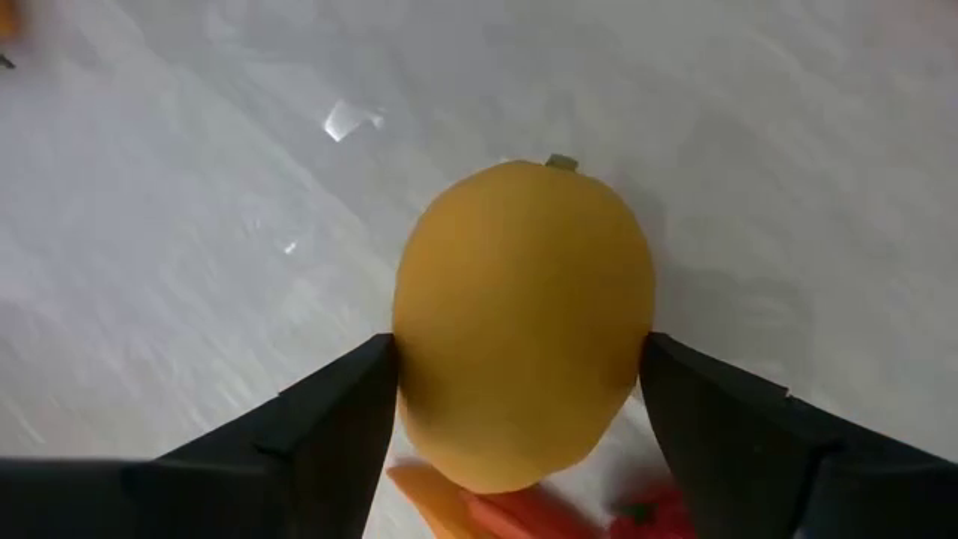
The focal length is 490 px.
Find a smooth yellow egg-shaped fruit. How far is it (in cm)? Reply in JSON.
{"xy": [527, 279], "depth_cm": 9.1}
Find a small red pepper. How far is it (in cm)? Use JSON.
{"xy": [653, 514], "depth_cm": 12.7}
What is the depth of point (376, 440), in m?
0.086
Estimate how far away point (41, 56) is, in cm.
16.3
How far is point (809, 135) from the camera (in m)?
0.113
